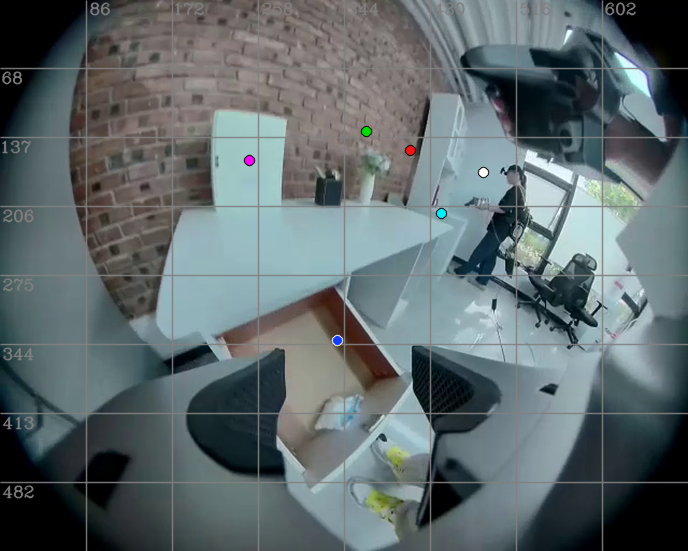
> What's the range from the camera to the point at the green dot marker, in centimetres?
~82.3 cm
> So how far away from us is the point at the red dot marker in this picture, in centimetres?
~123.4 cm
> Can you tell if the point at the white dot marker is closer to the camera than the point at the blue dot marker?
no
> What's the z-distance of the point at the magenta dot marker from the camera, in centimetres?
~42.4 cm
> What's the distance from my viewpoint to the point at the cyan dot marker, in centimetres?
~142.1 cm
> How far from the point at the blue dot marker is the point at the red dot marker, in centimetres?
~165.5 cm
